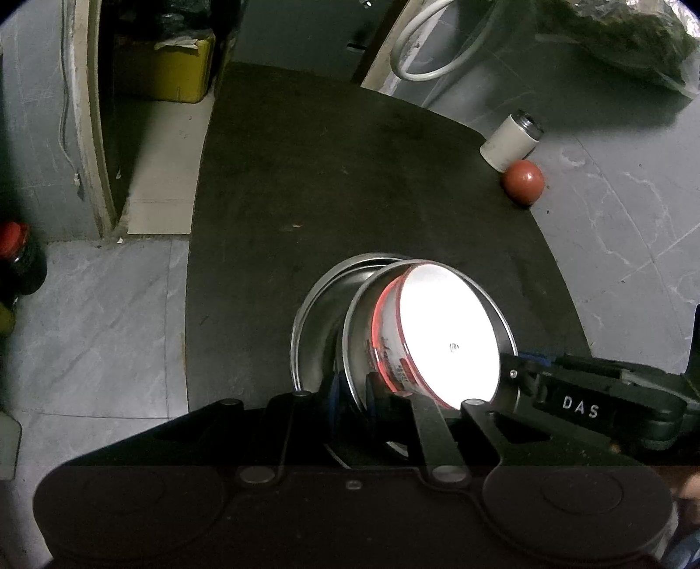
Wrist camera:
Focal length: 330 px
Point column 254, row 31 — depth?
724 mm

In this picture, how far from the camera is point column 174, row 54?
988 mm

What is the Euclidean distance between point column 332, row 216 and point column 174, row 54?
1482 mm

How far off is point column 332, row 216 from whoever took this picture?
288 mm

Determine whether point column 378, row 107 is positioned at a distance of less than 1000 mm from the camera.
Yes

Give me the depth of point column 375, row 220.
308 mm

